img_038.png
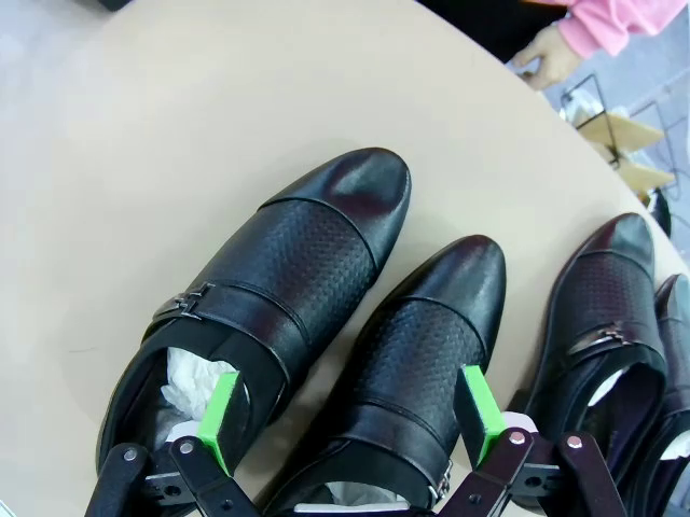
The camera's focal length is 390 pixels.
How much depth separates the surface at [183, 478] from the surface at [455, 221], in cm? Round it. 20
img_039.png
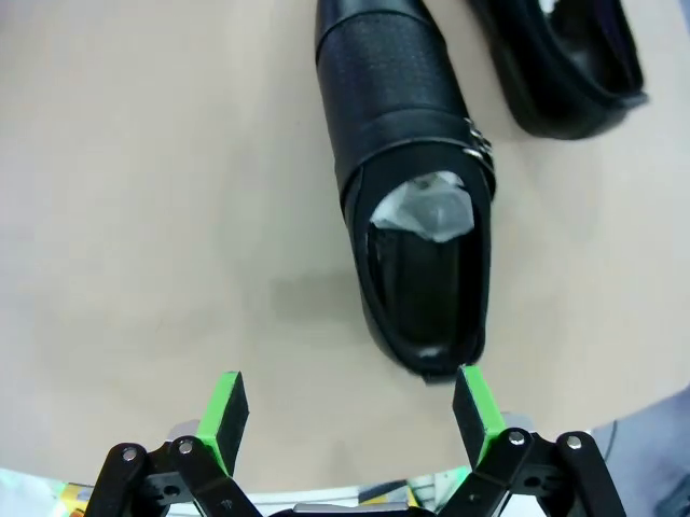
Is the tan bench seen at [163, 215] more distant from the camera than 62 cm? No.
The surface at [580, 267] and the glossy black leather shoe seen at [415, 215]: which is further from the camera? surface at [580, 267]
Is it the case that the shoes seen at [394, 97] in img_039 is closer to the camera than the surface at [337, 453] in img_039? Yes.
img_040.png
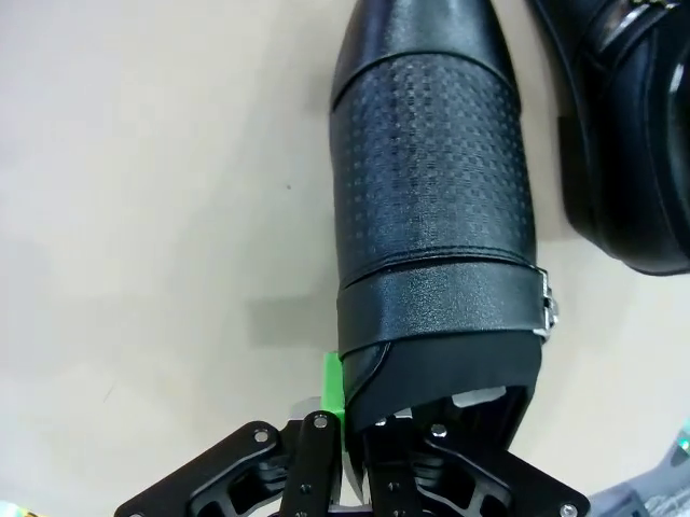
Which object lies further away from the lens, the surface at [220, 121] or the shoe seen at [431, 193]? surface at [220, 121]
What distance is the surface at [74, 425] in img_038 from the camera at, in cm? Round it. 22
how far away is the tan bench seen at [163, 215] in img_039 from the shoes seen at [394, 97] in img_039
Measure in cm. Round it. 18
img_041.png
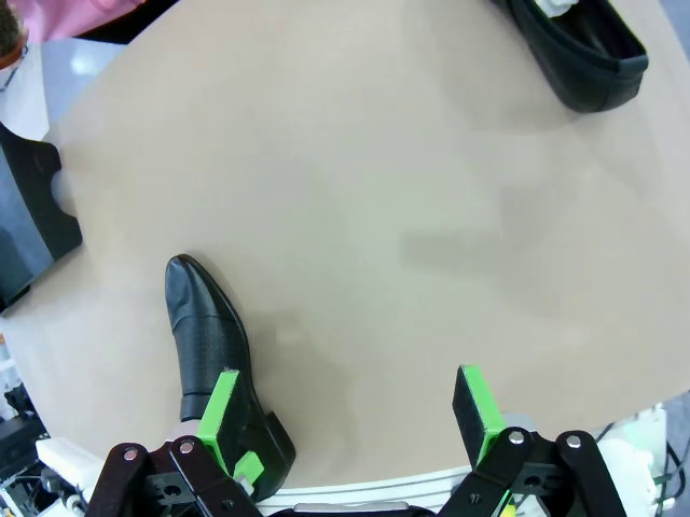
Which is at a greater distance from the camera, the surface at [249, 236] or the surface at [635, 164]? surface at [249, 236]
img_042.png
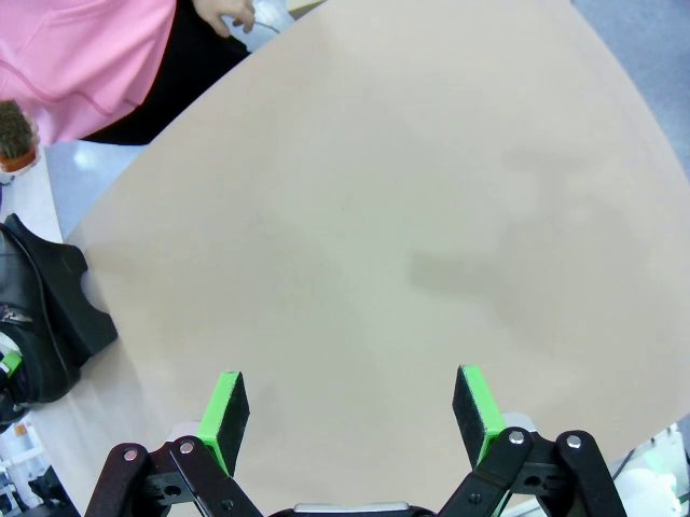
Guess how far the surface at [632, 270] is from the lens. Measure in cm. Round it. 30
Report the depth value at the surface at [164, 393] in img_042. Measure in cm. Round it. 48
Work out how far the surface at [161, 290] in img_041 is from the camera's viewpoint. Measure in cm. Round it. 43
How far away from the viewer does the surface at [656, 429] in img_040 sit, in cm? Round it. 28
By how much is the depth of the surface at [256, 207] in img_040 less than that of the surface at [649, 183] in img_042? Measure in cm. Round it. 11
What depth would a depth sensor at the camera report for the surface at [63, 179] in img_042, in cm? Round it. 179
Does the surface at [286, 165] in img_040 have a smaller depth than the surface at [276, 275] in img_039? Yes.
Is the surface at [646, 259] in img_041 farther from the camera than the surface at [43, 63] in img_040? Yes.
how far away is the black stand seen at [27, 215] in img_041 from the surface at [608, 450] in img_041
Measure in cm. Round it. 84
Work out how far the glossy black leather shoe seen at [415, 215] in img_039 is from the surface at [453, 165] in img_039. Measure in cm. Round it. 3
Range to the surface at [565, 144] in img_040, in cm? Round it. 18
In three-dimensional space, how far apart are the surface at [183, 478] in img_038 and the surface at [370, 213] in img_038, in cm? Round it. 18
